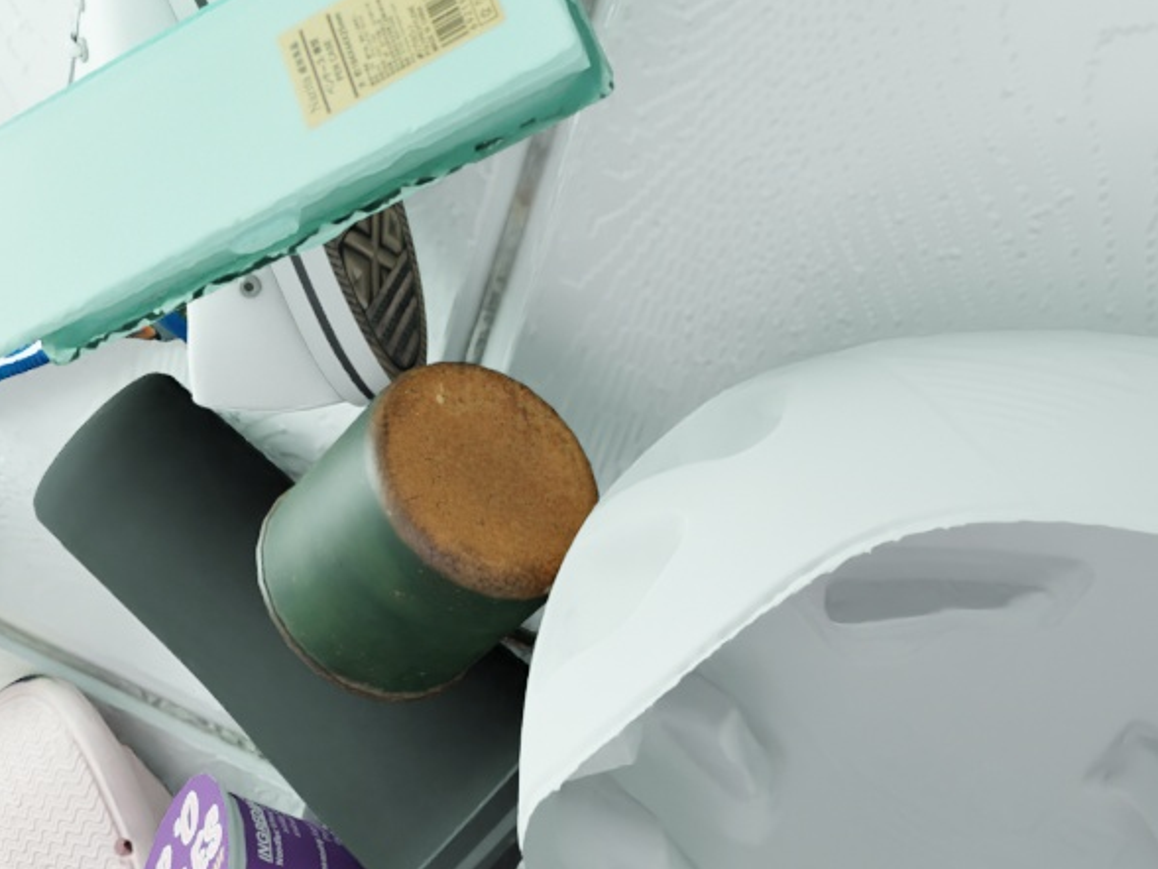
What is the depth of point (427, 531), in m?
0.531
